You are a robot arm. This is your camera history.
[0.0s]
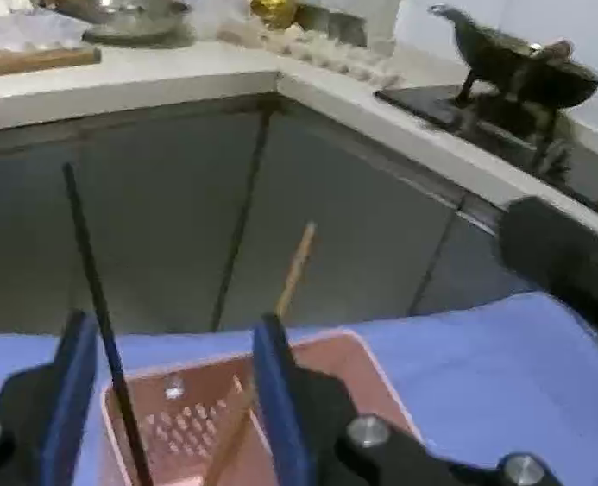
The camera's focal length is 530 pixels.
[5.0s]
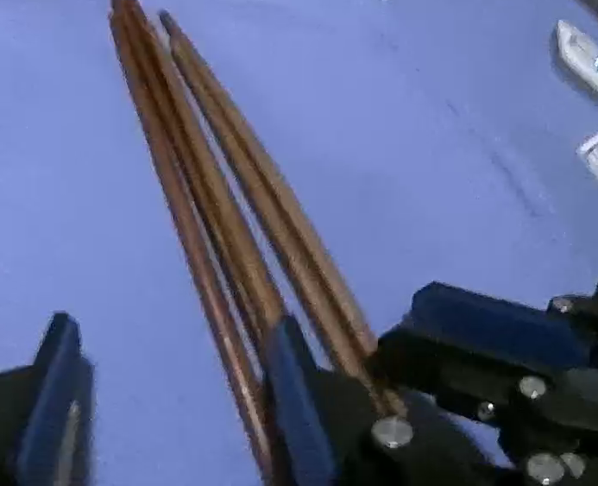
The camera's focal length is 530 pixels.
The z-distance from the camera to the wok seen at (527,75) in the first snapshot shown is 79.2 cm.
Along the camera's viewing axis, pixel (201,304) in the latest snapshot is 15.5 cm out.
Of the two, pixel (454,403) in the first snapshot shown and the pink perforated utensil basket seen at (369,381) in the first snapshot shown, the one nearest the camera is the pink perforated utensil basket seen at (369,381) in the first snapshot shown.
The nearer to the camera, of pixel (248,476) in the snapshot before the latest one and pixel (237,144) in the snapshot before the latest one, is pixel (248,476) in the snapshot before the latest one.
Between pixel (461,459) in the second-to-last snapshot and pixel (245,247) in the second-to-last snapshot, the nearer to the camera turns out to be pixel (461,459) in the second-to-last snapshot.
